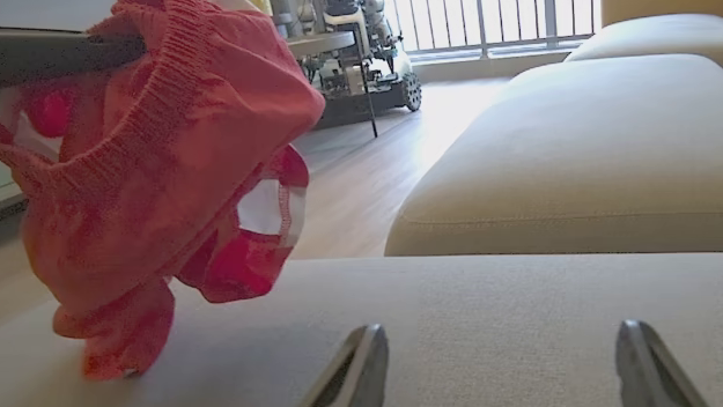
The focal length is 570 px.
* **sensor-to-point at (709,201) distance:** 57.4cm
* **camera-nearest of the point at (546,128) and the point at (318,16):** the point at (546,128)
* **camera range to the point at (519,330):** 33.1cm
* **the point at (519,394) distance from lens:** 27.2cm
* **distance from the point at (519,330) to the point at (709,201):** 38.5cm
